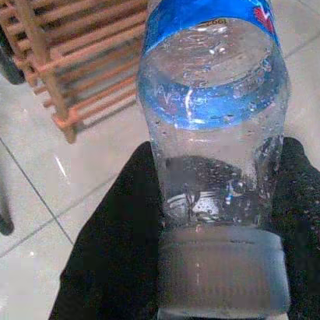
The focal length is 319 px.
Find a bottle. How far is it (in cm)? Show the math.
Position in the image: (213, 94)
Endpoints: (149, 133), (283, 132)
Apparent size = sqrt((283 - 149)**2 + (133 - 132)**2) = 134 px
Actual size ~ 3.3 cm
Distance = focal length * actual size / apparent size = 319 * 3.3 / 134 = 7.9 cm
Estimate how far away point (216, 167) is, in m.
0.071
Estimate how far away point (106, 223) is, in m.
0.064
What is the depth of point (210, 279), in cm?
6.2
